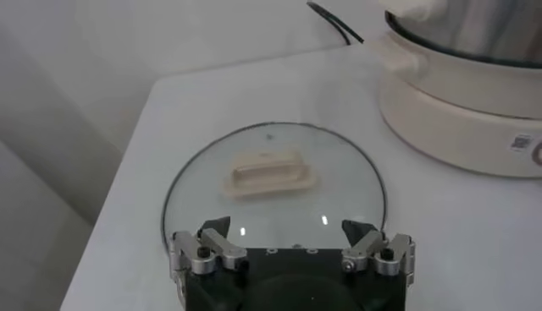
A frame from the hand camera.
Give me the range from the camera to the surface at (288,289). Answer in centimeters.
Approximately 12.7 centimeters.
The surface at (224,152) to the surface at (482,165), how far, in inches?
Approximately 13.2 inches.
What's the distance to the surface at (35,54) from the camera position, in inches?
Approximately 22.4 inches.
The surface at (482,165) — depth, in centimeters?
Approximately 32.7 centimeters.
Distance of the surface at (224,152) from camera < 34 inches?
Yes.
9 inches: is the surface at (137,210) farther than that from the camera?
Yes.
